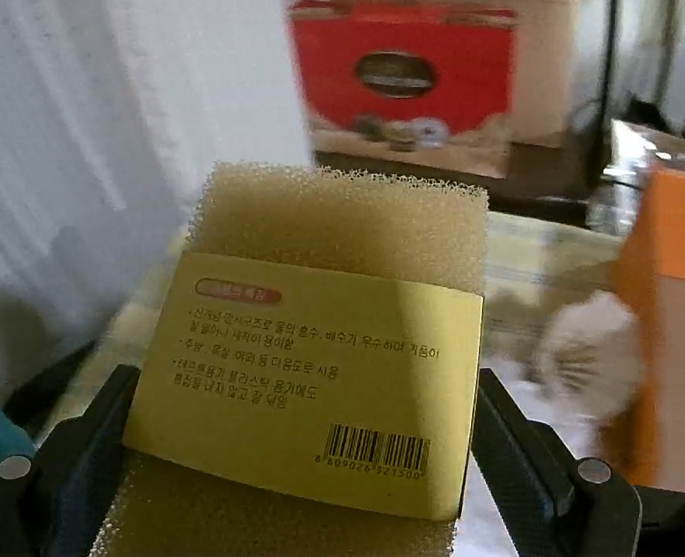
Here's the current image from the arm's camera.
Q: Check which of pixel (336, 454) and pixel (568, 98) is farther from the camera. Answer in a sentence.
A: Pixel (568, 98) is the more distant one.
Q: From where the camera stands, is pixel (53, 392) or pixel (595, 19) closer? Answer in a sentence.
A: Pixel (53, 392) is in front.
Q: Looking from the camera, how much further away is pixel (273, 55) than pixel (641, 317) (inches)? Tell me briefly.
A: Close to 10 inches.
